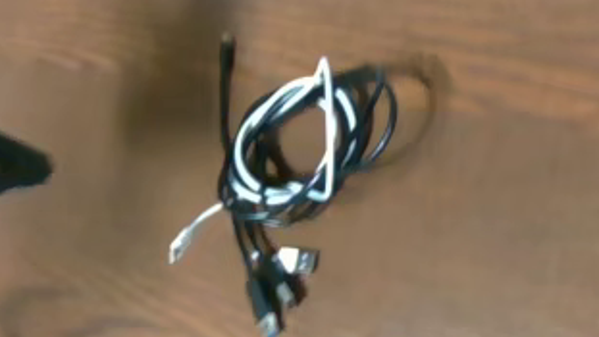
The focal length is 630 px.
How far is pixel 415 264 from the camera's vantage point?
35.2 cm

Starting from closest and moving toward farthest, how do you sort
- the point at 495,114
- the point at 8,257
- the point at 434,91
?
the point at 495,114 < the point at 434,91 < the point at 8,257

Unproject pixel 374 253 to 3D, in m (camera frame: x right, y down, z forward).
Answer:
(0.046, 0.051, 0.370)

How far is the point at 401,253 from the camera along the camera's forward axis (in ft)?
1.179

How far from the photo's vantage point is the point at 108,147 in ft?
1.828

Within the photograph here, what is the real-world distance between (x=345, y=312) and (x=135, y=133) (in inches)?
10.36

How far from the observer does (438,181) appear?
1.187 feet

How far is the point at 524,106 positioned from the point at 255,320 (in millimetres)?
213

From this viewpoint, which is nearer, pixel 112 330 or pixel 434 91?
pixel 434 91

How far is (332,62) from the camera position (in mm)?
444

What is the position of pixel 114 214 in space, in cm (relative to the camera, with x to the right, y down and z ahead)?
(-14.2, 3.7, 52.0)

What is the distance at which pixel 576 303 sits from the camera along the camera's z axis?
0.292 m

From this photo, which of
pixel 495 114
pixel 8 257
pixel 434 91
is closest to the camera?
pixel 495 114

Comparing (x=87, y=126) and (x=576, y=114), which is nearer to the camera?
(x=576, y=114)

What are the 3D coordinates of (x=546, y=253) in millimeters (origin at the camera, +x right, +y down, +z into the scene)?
(128, 44, 310)

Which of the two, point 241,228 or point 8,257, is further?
point 8,257

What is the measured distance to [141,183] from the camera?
51.6 cm

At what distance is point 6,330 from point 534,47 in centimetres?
46.4

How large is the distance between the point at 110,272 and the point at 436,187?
0.879 feet

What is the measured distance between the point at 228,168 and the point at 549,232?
220 mm

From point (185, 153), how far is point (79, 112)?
15.4 cm

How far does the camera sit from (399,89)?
402 millimetres

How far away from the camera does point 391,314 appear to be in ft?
1.148
